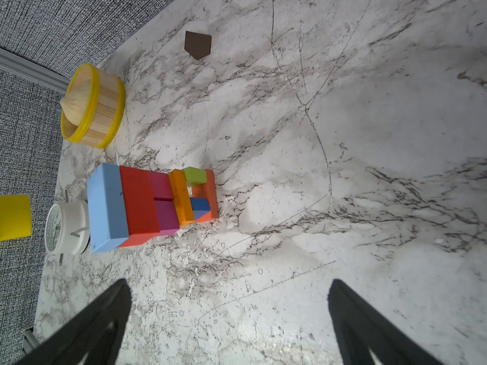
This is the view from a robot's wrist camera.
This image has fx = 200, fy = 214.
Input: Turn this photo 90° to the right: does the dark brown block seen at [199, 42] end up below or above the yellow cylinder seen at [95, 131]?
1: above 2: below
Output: 2
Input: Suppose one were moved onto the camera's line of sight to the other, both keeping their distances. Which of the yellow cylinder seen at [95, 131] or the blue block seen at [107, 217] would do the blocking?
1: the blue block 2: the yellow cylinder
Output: 1
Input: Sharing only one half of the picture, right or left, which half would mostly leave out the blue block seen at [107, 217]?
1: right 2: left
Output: 1
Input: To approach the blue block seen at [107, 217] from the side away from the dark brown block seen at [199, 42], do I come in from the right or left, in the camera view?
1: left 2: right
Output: 1
